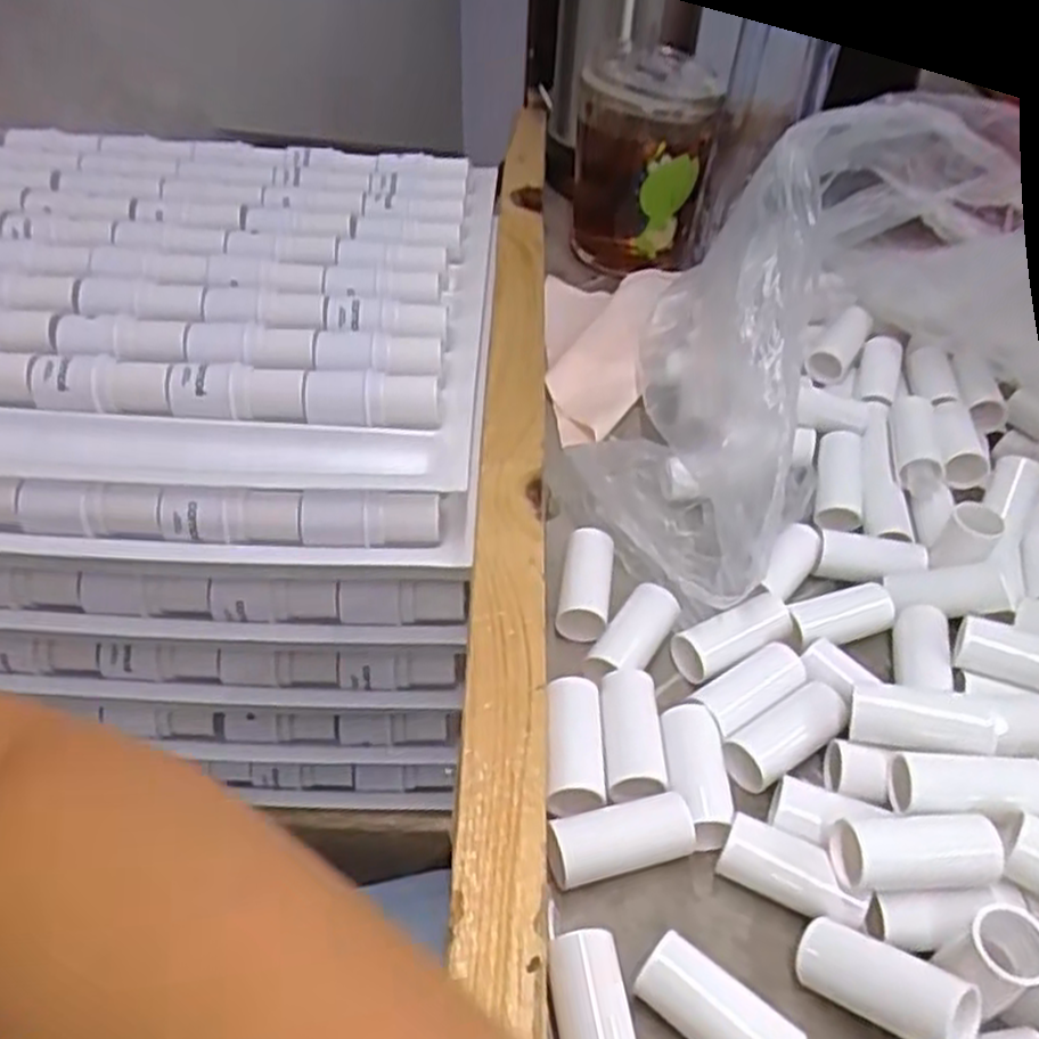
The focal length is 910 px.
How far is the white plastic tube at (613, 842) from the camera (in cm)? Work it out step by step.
Edge pixels: (548, 858), (692, 821)
Actual size: about 4.9 cm
Size in the image = sqrt((692 - 548)^2 + (858 - 821)^2) = 149 px
Depth = focal length * actual size / size in the image = 910 * 4.9 / 149 = 29.9 cm
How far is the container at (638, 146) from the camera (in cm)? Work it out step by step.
Edge pixels: (655, 43), (641, 270)
Actual size: about 14.3 cm
Size in the image = sqrt((655 - 641)^2 + (270 - 43)^2) = 227 px
Depth = focal length * actual size / size in the image = 910 * 14.3 / 227 = 57.3 cm
